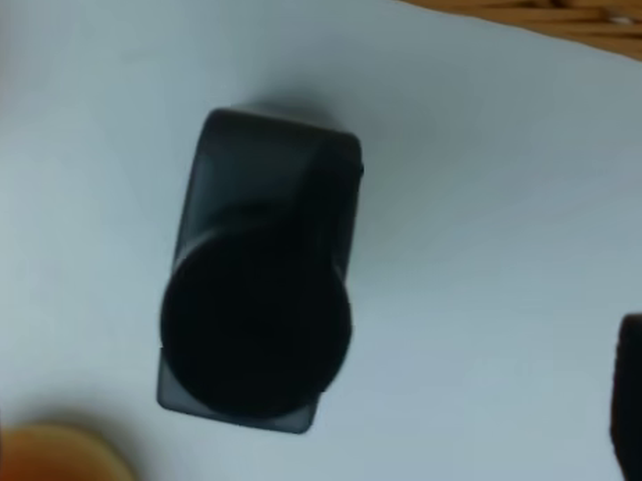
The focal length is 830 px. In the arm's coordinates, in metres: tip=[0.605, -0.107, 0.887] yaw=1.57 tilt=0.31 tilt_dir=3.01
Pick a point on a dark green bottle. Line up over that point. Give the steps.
Dark green bottle: pixel (259, 274)
Where the gripper would land: (296, 325)
Gap right in the picture ≈ -0.006 m
Gap up in the picture ≈ 0.008 m
Picture right, in the arm's axes = (cos(yaw), sin(yaw)) = (cos(1.57), sin(1.57)) = (0.001, 1.000)
Picture up, in the arm's axes = (-sin(yaw), cos(yaw)) = (-1.000, 0.001)
Move = gap right × picture right + gap up × picture up = -0.006 × (0.001, 1.000) + 0.008 × (-1.000, 0.001) = (-0.008, -0.006) m
New position = tip + move = (0.605, -0.107) + (-0.008, -0.006) = (0.597, -0.113) m
Distance to move = √((-0.008)² + (-0.006)²) = 0.010 m
Lined up to begin with (within 0.02 m)? 0.010 < 0.02, so yes
